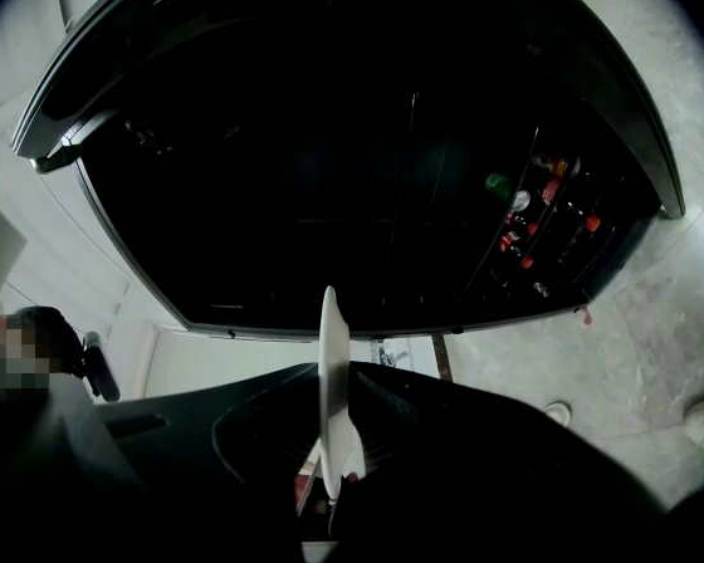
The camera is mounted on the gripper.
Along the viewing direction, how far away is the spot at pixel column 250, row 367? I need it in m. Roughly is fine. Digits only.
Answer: 1.3
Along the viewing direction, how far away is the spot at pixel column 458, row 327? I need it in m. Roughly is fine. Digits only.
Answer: 0.3
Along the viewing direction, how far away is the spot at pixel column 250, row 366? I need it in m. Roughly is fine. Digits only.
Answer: 1.3
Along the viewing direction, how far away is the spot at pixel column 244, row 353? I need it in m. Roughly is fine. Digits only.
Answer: 1.4
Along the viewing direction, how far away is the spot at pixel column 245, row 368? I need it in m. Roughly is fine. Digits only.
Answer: 1.3
